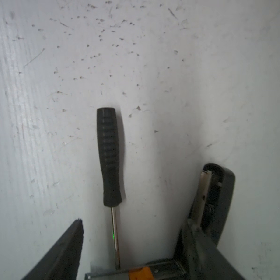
Q1. Distance and direction, both horizontal and vertical, from the gripper's aim to the screwdriver at (108,155) (centimetres)? Tell me briefly.
A1. That's 1.8 cm left and 2.3 cm up.

Q2. Exercise: find the lateral displacement from the fingertips to the opened black stapler at (224,194). (in centimetres) Tell me briefly.
A2. 7.7 cm right, more or less.

